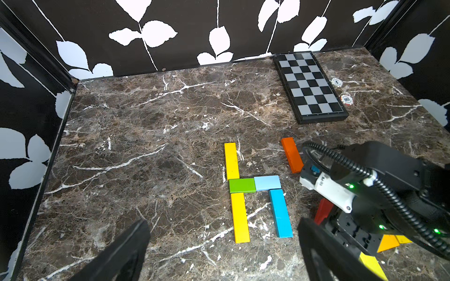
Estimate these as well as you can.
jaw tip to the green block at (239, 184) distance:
11.1 inches
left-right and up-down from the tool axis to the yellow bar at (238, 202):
1.5 inches to the right, 7.6 inches down
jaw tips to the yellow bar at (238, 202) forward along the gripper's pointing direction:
7.4 inches
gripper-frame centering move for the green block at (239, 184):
1.7 inches to the right, 6.8 inches down
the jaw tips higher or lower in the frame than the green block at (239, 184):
lower
